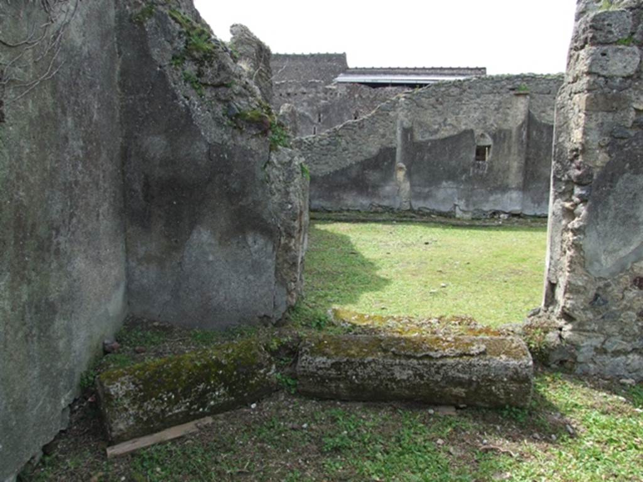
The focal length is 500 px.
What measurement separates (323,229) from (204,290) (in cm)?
707

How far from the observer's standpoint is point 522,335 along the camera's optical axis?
4.06 meters

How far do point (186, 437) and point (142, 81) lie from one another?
8.78ft

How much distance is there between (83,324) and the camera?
3344 millimetres

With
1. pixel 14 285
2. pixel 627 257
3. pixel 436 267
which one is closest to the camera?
pixel 14 285

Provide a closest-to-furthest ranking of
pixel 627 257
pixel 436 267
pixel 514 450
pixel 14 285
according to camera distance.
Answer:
pixel 14 285 < pixel 514 450 < pixel 627 257 < pixel 436 267

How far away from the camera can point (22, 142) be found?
2.60 meters

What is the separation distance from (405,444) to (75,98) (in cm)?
297

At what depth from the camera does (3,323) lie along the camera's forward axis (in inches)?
97.0

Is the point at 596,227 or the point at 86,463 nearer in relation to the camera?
the point at 86,463

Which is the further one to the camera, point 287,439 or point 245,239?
point 245,239

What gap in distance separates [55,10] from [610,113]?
3.72 metres

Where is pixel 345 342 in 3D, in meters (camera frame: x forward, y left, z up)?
(3.63, -0.17, -0.73)

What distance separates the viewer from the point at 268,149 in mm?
4117

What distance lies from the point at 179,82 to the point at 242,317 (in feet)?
6.44

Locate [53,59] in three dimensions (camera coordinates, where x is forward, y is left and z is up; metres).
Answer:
(2.85, 1.52, 1.03)

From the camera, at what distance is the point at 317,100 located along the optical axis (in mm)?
19578

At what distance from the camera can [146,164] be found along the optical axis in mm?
4078

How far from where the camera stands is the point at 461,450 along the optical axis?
119 inches

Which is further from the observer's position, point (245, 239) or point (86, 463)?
point (245, 239)

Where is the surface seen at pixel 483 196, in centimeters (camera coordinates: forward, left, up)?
(1257, -404, 112)

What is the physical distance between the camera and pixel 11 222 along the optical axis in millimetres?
2514

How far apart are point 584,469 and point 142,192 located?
3.63 m
